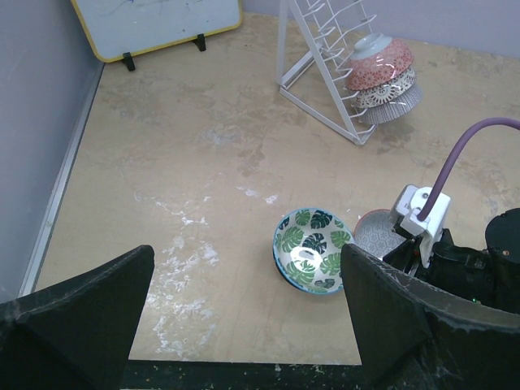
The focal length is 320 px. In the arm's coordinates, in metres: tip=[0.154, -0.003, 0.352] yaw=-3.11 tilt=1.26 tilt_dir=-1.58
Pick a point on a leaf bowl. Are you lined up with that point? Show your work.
Leaf bowl: pixel (311, 236)
Going straight down, the gripper lands at: (220, 310)
Offset right in the picture ≈ 0.133 m
Offset up in the picture ≈ 0.109 m
Picture right, in the arm's axes = (cos(yaw), sin(yaw)) = (cos(-3.11), sin(-3.11)) = (-1.000, -0.032)
Picture up, in the arm's axes = (-sin(yaw), cos(yaw)) = (0.032, -1.000)
Move = offset right · picture right + offset up · picture up = 0.133 · (-1.000, -0.032) + 0.109 · (0.032, -1.000) = (-0.130, -0.113) m
Target = tip + move = (0.154, -0.003) + (-0.130, -0.113) = (0.024, -0.116) m
Length of the move = √((-0.130)² + (-0.113)²) = 0.172 m
Lined up (within 0.02 m)? 0.172 ≥ 0.02, so no
